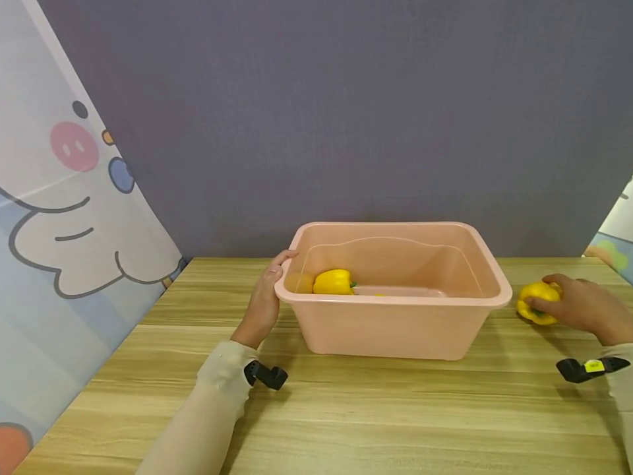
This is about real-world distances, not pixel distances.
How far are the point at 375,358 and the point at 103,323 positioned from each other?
0.481 meters

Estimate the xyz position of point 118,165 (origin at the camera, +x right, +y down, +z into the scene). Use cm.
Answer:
(-38.1, -15.5, 60.1)

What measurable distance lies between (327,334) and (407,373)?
0.475ft

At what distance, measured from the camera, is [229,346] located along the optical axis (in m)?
0.406

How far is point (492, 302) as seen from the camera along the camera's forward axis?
1.230 feet

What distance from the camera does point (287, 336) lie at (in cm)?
55.0

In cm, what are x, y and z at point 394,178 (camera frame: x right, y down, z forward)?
(15.5, -12.9, 57.9)

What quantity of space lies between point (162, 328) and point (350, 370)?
0.376 metres

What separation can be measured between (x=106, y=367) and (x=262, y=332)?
0.322 m

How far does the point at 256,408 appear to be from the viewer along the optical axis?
444 mm

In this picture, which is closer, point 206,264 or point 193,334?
point 193,334

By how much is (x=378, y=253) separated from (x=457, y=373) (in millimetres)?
263

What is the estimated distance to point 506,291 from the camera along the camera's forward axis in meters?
0.368

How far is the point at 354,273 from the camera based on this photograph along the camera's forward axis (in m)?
0.633

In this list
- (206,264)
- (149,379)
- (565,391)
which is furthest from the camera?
(206,264)

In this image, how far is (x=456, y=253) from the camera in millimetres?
545

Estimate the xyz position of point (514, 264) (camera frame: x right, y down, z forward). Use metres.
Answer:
(0.456, 0.070, 0.654)

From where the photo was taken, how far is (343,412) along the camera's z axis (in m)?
0.422

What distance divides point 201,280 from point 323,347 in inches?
14.93

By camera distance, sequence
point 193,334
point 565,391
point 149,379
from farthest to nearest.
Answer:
point 193,334 > point 149,379 > point 565,391

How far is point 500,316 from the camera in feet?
1.765

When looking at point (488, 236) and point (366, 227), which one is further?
point (488, 236)
